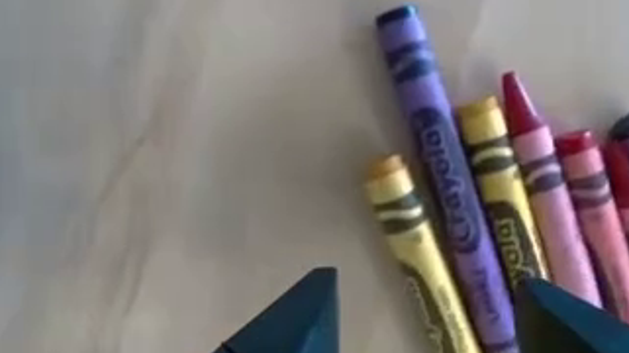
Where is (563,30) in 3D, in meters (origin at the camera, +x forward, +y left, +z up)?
(0.126, -0.051, 0.030)

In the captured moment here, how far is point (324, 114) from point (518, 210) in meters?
0.04

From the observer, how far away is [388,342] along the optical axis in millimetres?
128

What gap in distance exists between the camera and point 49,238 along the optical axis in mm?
124

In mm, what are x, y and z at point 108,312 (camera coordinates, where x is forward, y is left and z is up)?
(125, 39, -26)

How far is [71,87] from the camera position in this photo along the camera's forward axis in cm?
12.2

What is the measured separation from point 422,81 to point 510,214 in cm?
3.2

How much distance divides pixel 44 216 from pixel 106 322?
2.3 centimetres

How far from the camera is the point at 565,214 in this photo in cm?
12.3

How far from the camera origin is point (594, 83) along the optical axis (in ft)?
0.42

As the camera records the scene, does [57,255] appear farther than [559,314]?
Yes

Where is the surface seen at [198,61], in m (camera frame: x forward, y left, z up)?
(0.123, 0.021, 0.021)

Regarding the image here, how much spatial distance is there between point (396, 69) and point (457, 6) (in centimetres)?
1.8

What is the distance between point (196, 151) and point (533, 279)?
0.07 metres

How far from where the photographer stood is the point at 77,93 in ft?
0.40

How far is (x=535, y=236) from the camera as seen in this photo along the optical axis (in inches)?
4.93

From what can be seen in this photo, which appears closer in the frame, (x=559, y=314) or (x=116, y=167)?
(x=559, y=314)

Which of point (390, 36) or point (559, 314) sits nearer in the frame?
point (559, 314)

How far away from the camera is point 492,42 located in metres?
0.12

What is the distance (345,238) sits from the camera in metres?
0.13

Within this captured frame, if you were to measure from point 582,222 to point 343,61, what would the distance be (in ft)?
0.19
